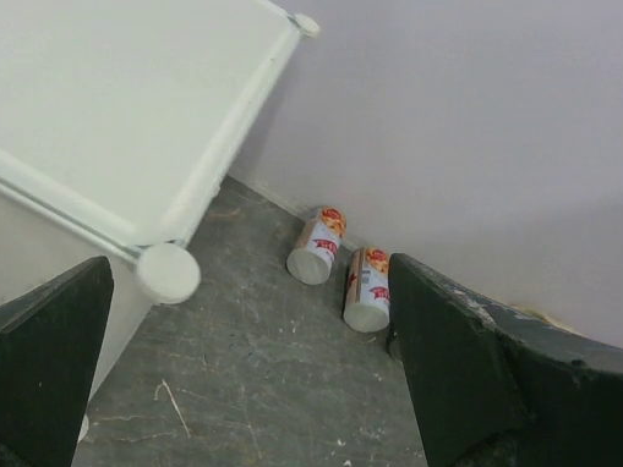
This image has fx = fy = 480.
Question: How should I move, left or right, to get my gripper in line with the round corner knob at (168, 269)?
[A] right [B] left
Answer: [B]

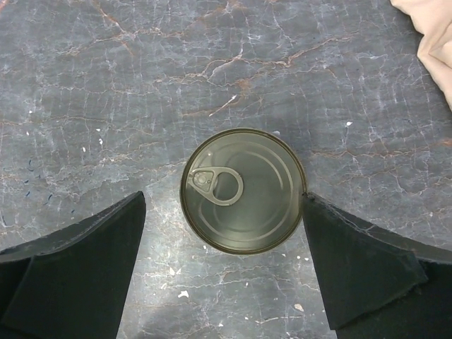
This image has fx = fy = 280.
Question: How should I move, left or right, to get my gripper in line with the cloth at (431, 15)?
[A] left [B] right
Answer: [B]

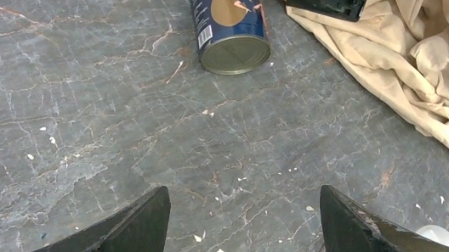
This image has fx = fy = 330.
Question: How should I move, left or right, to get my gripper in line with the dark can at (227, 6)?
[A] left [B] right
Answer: [A]

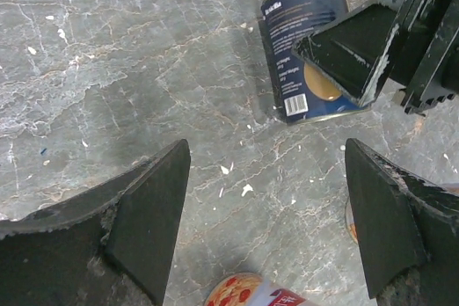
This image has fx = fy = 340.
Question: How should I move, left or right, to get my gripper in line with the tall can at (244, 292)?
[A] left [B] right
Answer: [A]

